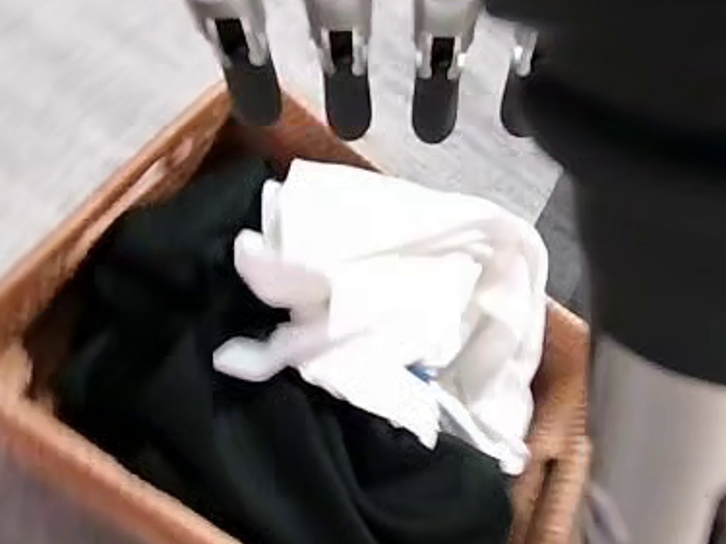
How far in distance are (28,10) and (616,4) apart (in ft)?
2.816

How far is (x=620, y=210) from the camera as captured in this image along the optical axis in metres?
0.075

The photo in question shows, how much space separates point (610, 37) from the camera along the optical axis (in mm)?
62

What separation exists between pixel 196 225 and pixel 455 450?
24.4 centimetres

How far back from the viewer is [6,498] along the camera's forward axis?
0.534m

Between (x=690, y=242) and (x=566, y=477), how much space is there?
1.476 ft

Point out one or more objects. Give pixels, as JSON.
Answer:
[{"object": "basket", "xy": [33, 409]}]

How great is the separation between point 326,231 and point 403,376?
11.6 cm

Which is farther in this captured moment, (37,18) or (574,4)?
(37,18)

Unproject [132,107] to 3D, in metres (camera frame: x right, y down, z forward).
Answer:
(-0.266, -0.190, 0.749)

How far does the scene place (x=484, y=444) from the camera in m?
0.465

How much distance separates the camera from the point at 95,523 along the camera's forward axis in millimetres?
545

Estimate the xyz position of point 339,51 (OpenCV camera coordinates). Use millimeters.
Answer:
(-5, -56, 161)

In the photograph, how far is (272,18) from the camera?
89.0cm

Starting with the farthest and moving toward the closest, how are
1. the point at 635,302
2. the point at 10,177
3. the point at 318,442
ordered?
the point at 10,177, the point at 318,442, the point at 635,302

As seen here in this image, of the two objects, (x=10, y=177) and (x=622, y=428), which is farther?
(x=10, y=177)

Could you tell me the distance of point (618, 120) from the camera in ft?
0.218

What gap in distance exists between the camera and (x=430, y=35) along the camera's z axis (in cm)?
14.1
